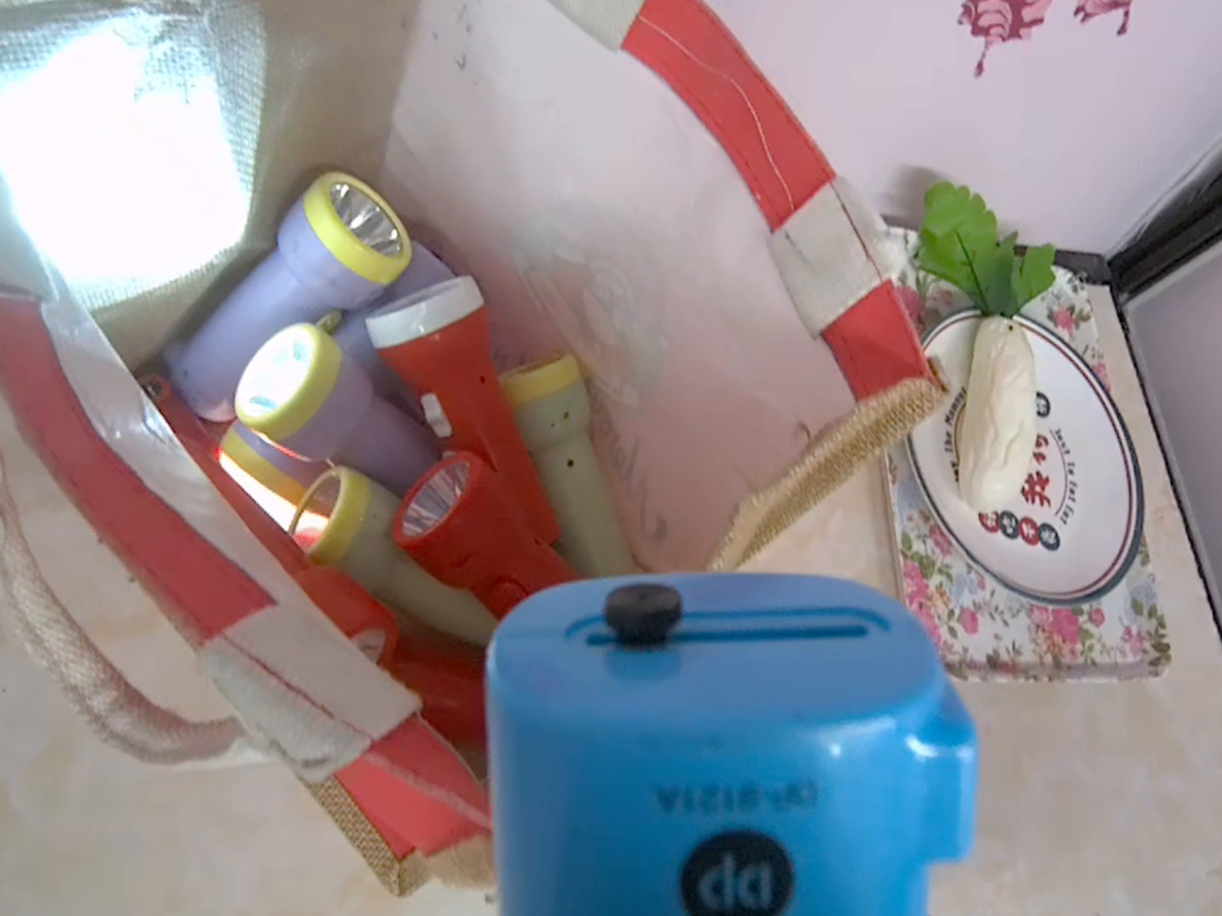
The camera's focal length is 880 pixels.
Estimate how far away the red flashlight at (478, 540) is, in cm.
33.4
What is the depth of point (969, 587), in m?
0.561
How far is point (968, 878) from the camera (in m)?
0.499
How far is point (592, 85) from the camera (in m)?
0.324
